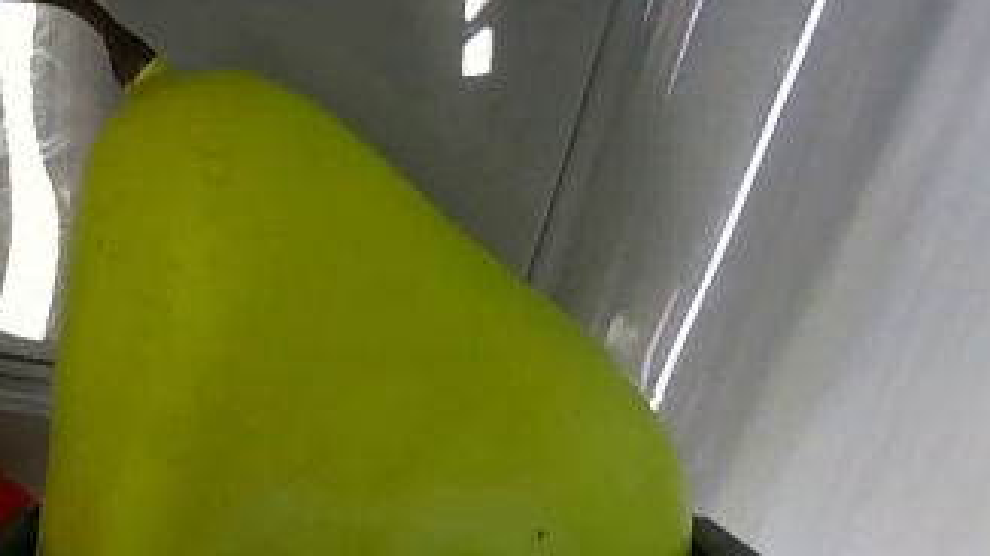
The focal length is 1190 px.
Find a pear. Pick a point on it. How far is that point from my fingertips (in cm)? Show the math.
Where the fingertips would meet: pixel (375, 550), depth: about 14.9 cm
Pear: pixel (368, 508), depth: about 10.8 cm
Forward = object depth - fingertip depth = 10.8 - 14.9 = -4.1 cm
Right of the fingertips: about 0.0 cm
Down from the fingertips: about -0.9 cm
Total distance = sqrt(forward^2 + right^2 + down^2) = sqrt((-4.1)^2 + 0.0^2 + (-0.9)^2) = 4.2 cm
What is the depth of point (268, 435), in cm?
10.8
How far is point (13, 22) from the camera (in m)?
0.14
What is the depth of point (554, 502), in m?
0.11
